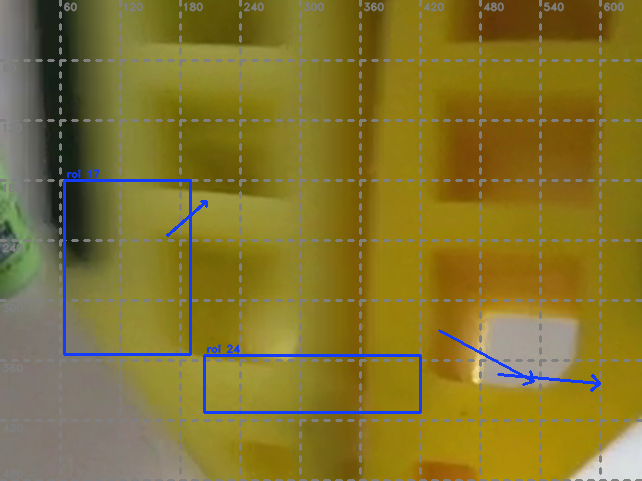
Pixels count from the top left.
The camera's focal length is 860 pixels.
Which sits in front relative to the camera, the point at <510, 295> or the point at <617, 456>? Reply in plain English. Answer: Weighing the point at <510, 295> against the point at <617, 456> for camera distance, the nearer is the point at <510, 295>.
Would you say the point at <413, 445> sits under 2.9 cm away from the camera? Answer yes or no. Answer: no
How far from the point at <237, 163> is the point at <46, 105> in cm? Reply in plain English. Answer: The distance from the point at <46, 105> to the point at <237, 163> is 1.6 cm.
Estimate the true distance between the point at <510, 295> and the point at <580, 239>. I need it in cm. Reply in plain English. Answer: The point at <580, 239> lies at a distance from the point at <510, 295> of about 0.9 cm.
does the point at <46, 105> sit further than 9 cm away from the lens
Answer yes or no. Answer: no
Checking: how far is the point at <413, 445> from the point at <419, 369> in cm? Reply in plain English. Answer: The point at <419, 369> lies at a distance from the point at <413, 445> of about 0.6 cm.
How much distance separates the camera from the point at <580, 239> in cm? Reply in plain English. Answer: Relative to the camera, the point at <580, 239> sits at a depth of 5.8 cm.
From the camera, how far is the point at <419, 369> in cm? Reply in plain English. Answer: The point at <419, 369> appears at a camera distance of 6.3 cm.
